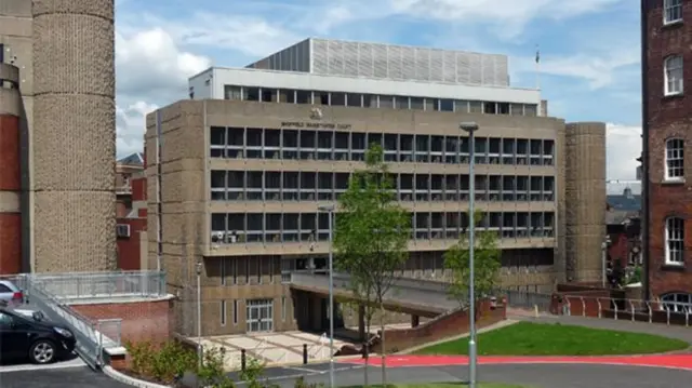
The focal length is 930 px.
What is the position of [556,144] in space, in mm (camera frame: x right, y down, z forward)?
(17737, -4195, 78250)

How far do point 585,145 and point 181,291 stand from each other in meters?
36.8

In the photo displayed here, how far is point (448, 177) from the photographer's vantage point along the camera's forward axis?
7375cm

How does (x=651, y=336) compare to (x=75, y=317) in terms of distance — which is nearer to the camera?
(x=75, y=317)

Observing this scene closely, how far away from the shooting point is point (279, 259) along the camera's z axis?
6825 centimetres

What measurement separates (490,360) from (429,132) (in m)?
35.9

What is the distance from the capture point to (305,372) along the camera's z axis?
38.5 m

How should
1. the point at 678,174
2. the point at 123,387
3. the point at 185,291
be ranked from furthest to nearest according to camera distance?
the point at 185,291
the point at 678,174
the point at 123,387

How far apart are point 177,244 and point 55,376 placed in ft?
149

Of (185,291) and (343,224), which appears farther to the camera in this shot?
(185,291)

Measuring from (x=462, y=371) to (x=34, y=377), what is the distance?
18344 mm

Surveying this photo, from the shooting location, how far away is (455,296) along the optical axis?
47.4 meters

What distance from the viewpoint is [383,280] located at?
31.8 m

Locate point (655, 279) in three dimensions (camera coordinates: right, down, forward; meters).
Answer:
(16.10, 4.44, 48.22)

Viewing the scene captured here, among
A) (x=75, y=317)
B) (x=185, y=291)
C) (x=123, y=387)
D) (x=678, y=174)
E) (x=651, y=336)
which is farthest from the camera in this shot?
(x=185, y=291)

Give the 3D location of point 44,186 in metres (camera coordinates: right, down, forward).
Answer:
(-17.37, -0.44, 53.53)

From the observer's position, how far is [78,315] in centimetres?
2748

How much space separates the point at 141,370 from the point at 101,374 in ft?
3.56

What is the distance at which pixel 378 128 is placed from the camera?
70.4 metres

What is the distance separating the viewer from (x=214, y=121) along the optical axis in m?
64.9

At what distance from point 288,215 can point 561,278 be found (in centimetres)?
2628

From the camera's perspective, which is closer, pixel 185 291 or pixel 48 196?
pixel 48 196

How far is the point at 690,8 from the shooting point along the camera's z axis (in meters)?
46.4
